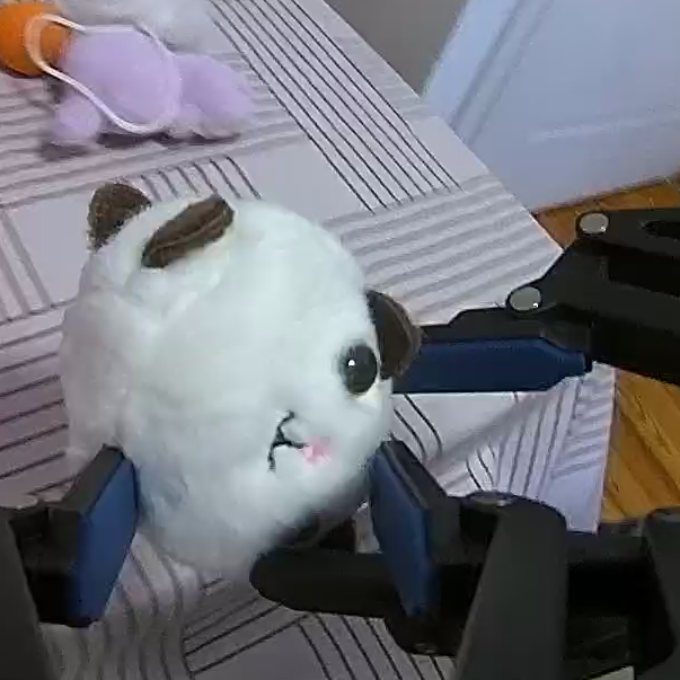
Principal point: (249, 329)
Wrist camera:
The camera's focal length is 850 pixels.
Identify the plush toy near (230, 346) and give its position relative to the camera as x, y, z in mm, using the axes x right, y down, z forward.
(-3, 14, 148)
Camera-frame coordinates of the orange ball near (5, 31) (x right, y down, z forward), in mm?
(-130, -126, 425)
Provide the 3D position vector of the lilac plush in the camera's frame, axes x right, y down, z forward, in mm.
(-40, -88, 415)
